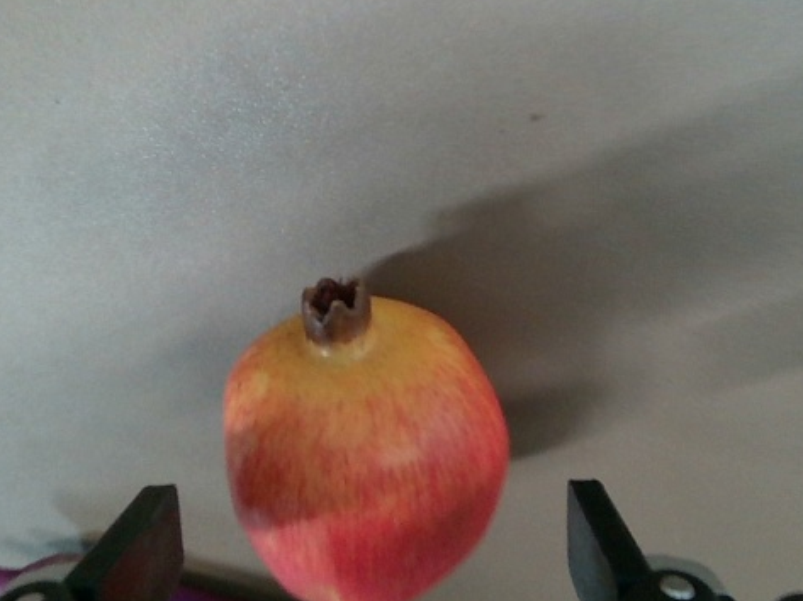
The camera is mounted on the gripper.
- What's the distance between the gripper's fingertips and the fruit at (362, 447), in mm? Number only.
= 29
